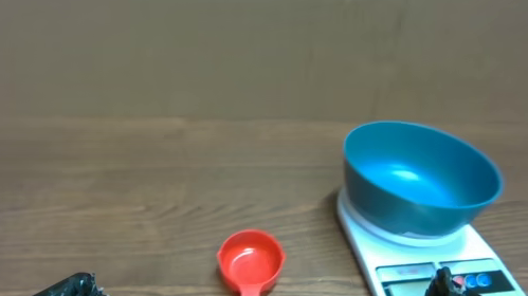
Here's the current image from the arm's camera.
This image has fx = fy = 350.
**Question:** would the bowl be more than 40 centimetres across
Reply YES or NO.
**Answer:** NO

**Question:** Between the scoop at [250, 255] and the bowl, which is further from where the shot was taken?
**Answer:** bowl

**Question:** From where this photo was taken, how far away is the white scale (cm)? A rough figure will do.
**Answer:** 36

